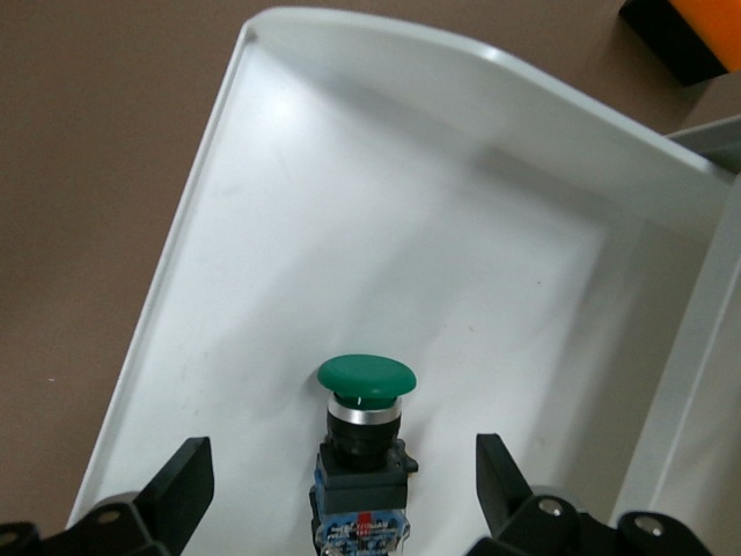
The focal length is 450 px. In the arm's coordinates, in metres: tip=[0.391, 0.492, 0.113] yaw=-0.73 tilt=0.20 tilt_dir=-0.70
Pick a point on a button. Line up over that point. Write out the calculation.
Button: at (362, 446)
Going straight down, the gripper lands at: (341, 436)
Error right in the picture ≈ 0.008 m
Error up in the picture ≈ -0.004 m
Picture right, in the arm's axes = (cos(yaw), sin(yaw)) = (cos(-0.73), sin(-0.73)) = (0.745, -0.667)
Picture up, in the arm's axes = (-sin(yaw), cos(yaw)) = (0.667, 0.745)
Move = error right × picture right + error up × picture up = 0.008 × (0.745, -0.667) + (-0.004) × (0.667, 0.745) = (0.003, -0.008) m
Goal = tip + move = (0.391, 0.492) + (0.003, -0.008) = (0.394, 0.484) m
Distance to move = √(0.003² + (-0.008)²) = 0.009 m
Lined up before the move (within 0.02 m)? 0.009 < 0.02, so yes
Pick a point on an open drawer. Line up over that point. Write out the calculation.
Open drawer: at (290, 231)
Going straight down, the gripper lands at: (341, 436)
Error right in the picture ≈ -0.016 m
Error up in the picture ≈ 0.077 m
Picture right, in the arm's axes = (cos(yaw), sin(yaw)) = (cos(-0.73), sin(-0.73)) = (0.745, -0.667)
Picture up, in the arm's axes = (-sin(yaw), cos(yaw)) = (0.667, 0.745)
Move = error right × picture right + error up × picture up = -0.016 × (0.745, -0.667) + 0.077 × (0.667, 0.745) = (0.039, 0.068) m
Goal = tip + move = (0.391, 0.492) + (0.039, 0.068) = (0.430, 0.560) m
Distance to move = √(0.039² + 0.068²) = 0.078 m
Lined up before the move (within 0.02 m)? 0.078 ≥ 0.02, so no
